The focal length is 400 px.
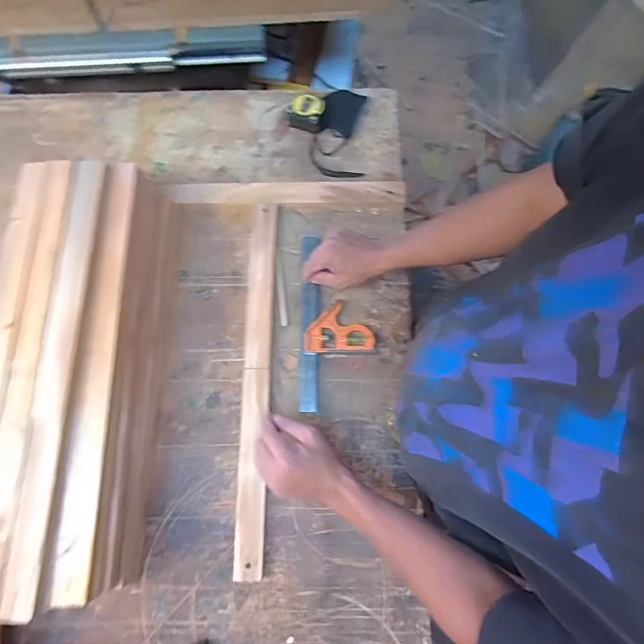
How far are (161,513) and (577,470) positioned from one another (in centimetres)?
58.7

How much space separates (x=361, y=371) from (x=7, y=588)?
51.7cm

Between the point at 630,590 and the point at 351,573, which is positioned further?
the point at 351,573

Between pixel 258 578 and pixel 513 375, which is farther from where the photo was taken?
pixel 258 578

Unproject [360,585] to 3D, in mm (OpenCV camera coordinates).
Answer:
(55, 380, 583)

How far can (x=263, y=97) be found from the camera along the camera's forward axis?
32.47 inches

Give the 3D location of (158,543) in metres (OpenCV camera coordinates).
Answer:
(-0.243, 0.330, 0.604)

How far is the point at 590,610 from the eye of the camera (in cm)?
23.1

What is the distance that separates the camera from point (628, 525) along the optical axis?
210mm

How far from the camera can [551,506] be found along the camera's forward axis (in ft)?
0.865

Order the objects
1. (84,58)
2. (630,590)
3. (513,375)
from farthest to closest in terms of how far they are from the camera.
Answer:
(84,58) → (513,375) → (630,590)

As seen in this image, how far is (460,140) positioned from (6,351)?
1.959 metres

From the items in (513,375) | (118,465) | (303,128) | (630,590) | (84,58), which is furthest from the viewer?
(84,58)

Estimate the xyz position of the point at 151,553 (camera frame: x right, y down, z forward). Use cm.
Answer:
(-25.1, 34.1, 59.7)

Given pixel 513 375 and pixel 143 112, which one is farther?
pixel 143 112

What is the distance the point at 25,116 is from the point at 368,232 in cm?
75.4

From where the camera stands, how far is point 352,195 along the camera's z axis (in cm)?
74.1

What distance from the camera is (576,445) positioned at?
24.7 cm

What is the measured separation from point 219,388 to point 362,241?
0.328 metres

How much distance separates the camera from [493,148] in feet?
6.317

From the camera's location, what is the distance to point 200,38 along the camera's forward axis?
0.861 m

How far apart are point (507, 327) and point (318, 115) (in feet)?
1.997

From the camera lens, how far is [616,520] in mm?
216
